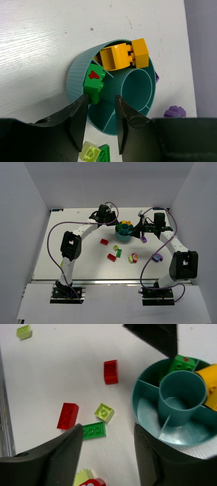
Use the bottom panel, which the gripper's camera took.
Prompt: How far is the bowl at pixel (135, 398) away from pixel (189, 364)?
Response: 0.102 m

Prompt: What distance separates pixel (1, 344) from the camera?
Response: 0.567 m

Prompt: Taking depth into account, what's the distance between pixel (65, 485) and pixel (186, 458)?
Response: 0.076 m

Prompt: Could you work out the distance between pixel (162, 469) and pixel (44, 425)?
Response: 0.379 m

Prompt: Which is further into the scene, the bowl at pixel (135, 398) or pixel (189, 364)?
Response: The bowl at pixel (135, 398)

Prompt: Report the depth value at pixel (157, 376).
Response: 0.294 m

Prompt: What's the camera's distance to pixel (186, 458)?
Response: 0.069 m

Prompt: Which is nearest the camera out of pixel (162, 469) and pixel (44, 425)?
Response: Pixel (162, 469)

